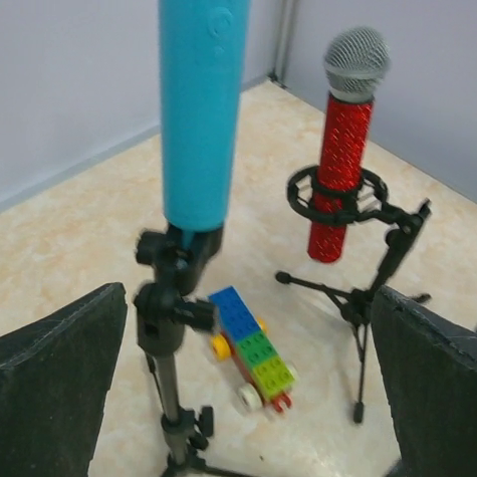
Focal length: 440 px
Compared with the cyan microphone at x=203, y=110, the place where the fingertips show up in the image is lower.
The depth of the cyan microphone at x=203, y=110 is 172 mm.
